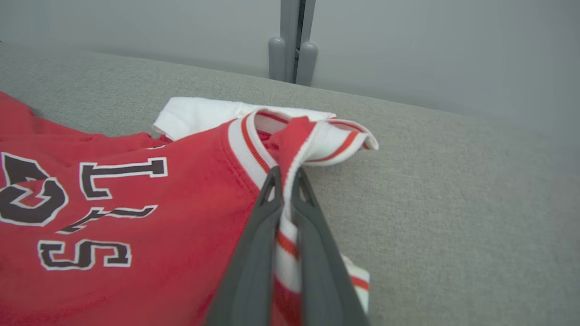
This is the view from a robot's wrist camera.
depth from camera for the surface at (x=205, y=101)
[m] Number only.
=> 0.184
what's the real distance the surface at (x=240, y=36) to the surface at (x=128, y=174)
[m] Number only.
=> 0.434
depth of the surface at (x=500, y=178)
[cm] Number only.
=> 20.2
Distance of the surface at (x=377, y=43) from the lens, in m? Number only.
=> 0.437
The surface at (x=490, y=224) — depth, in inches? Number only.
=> 7.0
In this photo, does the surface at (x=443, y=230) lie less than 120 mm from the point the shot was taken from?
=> no
